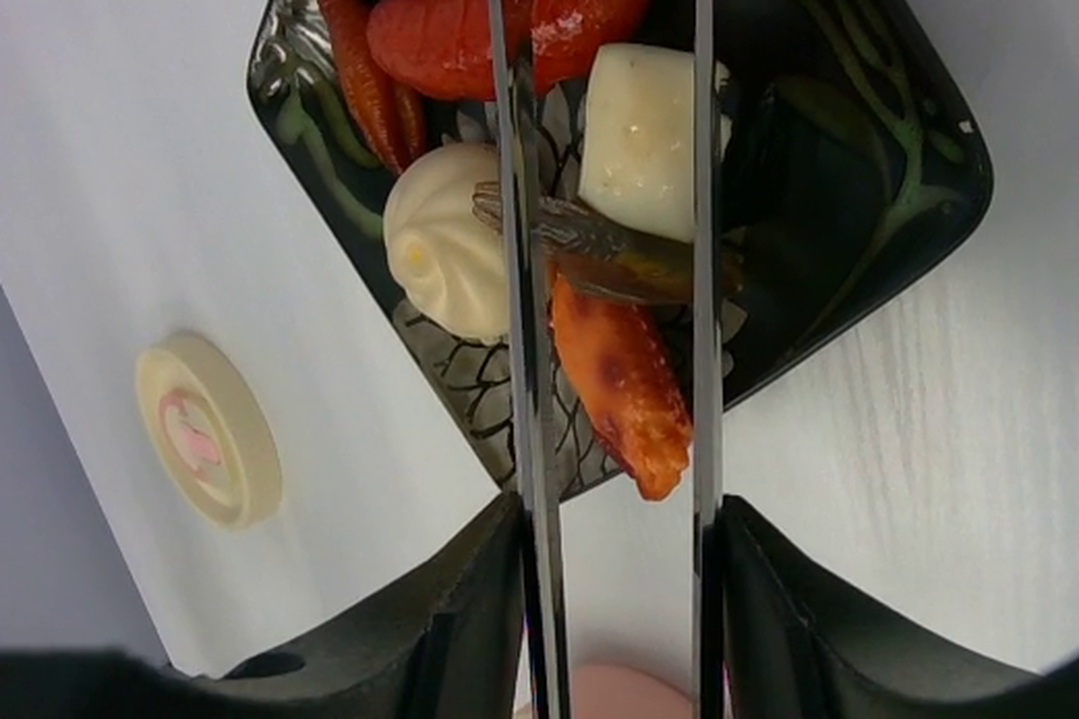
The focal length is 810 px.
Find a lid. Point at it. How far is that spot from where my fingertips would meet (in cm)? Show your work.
Where the fingertips would meet: at (619, 510), depth ≈ 14.9 cm
Lid: at (210, 432), depth ≈ 44.2 cm
Forward = object depth - fingertip depth = 44.2 - 14.9 = 29.3 cm
Right of the fingertips ≈ -22.8 cm
Down from the fingertips ≈ -0.4 cm
Distance = √(forward² + right² + down²) = √(29.3² + (-22.8)² + (-0.4)²) = 37.1 cm
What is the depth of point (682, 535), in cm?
27.3
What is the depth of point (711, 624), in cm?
14.0
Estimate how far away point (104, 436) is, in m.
0.608
